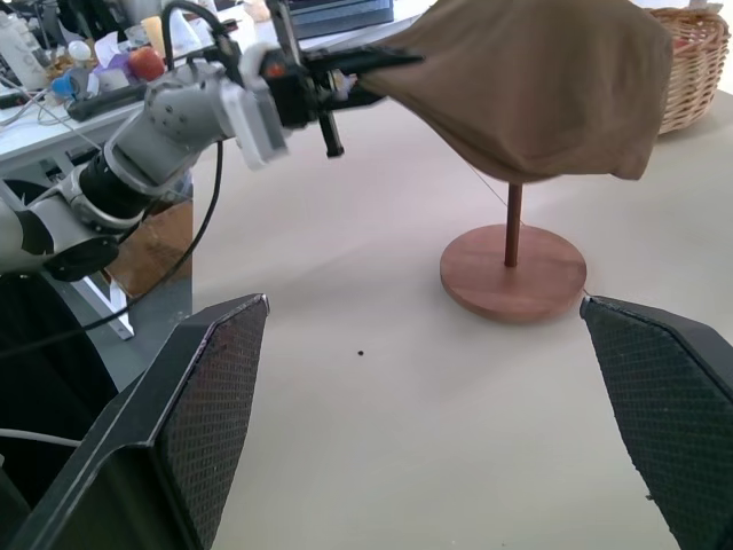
Question: Range to the wicker basket located at column 693, row 52?
Answer: Its depth is about 0.522 m.

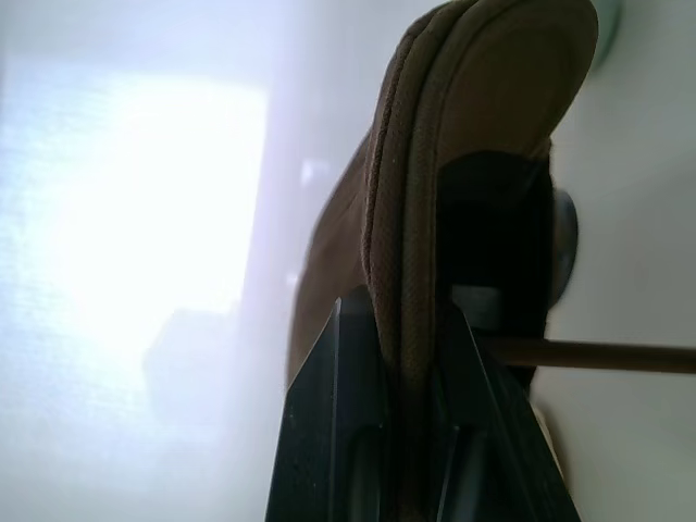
Question: Range to the spot at column 405, row 253?
Answer: Its depth is about 0.068 m.

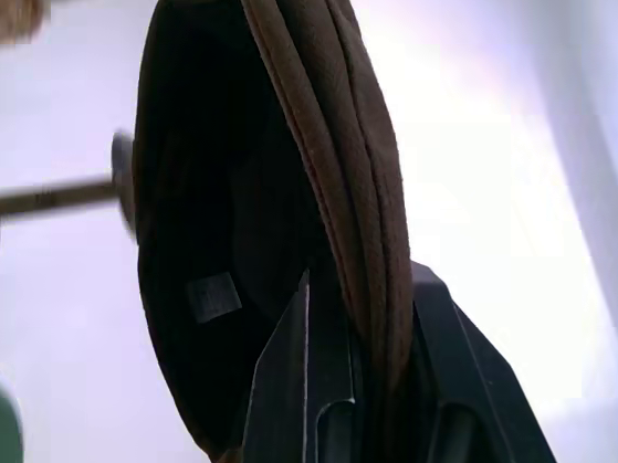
Question: Range to the spot at column 275, row 37?
Answer: Its depth is about 0.068 m.

